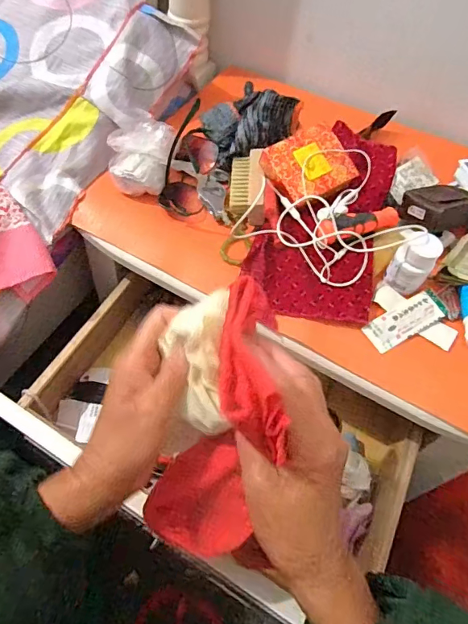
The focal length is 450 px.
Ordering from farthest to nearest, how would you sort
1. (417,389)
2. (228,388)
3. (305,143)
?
1. (305,143)
2. (417,389)
3. (228,388)

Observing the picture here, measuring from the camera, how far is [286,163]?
1.537 feet

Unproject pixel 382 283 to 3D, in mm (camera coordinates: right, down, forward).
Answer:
(149, -33, 470)

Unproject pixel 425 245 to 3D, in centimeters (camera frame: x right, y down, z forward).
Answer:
(17.7, -6.5, 42.9)

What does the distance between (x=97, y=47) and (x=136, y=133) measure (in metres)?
0.133

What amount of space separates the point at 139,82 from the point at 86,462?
454mm

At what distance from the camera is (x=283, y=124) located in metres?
0.537

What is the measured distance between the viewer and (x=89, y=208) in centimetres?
50.8

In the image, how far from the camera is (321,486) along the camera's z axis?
0.933 feet

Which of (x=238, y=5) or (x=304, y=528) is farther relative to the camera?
(x=238, y=5)

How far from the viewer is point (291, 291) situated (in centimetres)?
44.8

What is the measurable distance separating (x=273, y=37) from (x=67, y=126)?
34.0 centimetres

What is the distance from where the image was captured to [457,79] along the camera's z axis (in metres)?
0.566

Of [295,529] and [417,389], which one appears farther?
[417,389]

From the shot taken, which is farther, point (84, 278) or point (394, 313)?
point (84, 278)

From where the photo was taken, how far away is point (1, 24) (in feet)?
1.707

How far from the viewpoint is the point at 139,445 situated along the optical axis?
0.940 feet

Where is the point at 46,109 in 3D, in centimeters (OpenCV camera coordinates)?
(-22.9, -24.8, 50.6)

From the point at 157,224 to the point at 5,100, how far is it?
0.245 metres

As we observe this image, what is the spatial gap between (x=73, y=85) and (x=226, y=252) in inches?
11.12

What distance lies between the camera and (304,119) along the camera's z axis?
58.7 cm

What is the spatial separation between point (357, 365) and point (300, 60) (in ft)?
1.504

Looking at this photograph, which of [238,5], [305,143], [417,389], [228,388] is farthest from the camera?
[238,5]
